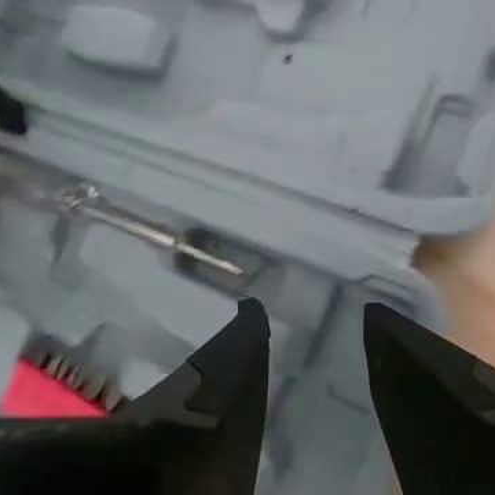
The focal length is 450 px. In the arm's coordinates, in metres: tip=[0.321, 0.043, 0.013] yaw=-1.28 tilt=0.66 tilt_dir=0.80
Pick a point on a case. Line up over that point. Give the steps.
Case: at (301, 128)
Spot straight below the gripper: (343, 327)
Gap right in the picture ≈ -0.011 m
Gap up in the picture ≈ 0.062 m
Picture right, in the arm's axes = (cos(yaw), sin(yaw)) = (cos(-1.28), sin(-1.28)) = (0.287, -0.958)
Picture up, in the arm's axes = (-sin(yaw), cos(yaw)) = (0.958, 0.287)
Move = gap right · picture right + gap up · picture up = -0.011 · (0.287, -0.958) + 0.062 · (0.958, 0.287) = (0.056, 0.028) m
Target = tip + move = (0.321, 0.043) + (0.056, 0.028) = (0.377, 0.071) m
Distance to move = √(0.056² + 0.028²) = 0.063 m
Already lined up (within 0.02 m)? 0.063 ≥ 0.02, so no
